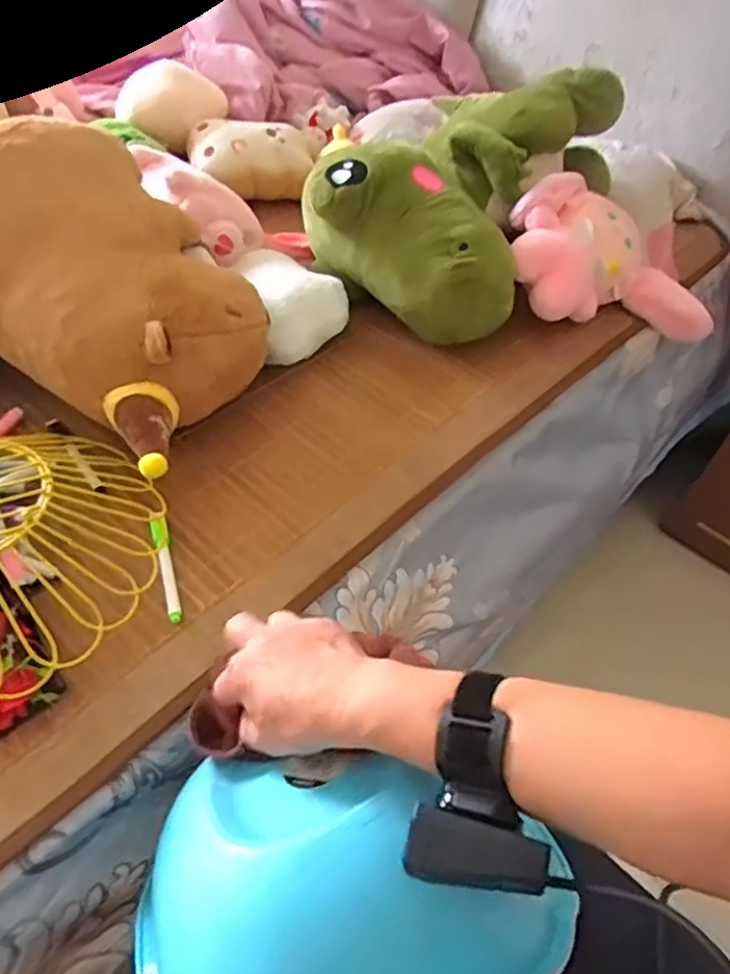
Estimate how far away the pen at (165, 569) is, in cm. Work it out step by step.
Opposite edges: (156, 517), (175, 624)
True size across the line of sight: about 9.2 cm
Size in the image = sqrt((175 - 156)^2 + (624 - 517)^2) = 109 px
Focal length: about 670 px
Distance = focal length * true size / size in the image = 670 * 9.2 / 109 = 56.6 cm
